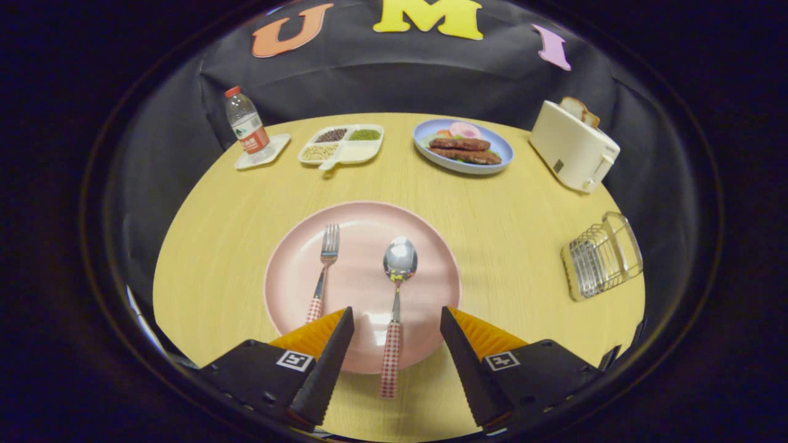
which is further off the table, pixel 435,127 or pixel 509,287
pixel 435,127

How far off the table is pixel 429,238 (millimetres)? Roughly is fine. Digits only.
20

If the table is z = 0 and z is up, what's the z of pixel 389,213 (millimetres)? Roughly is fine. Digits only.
20

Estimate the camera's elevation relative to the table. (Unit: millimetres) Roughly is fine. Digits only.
209

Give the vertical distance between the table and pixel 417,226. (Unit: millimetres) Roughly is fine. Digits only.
21

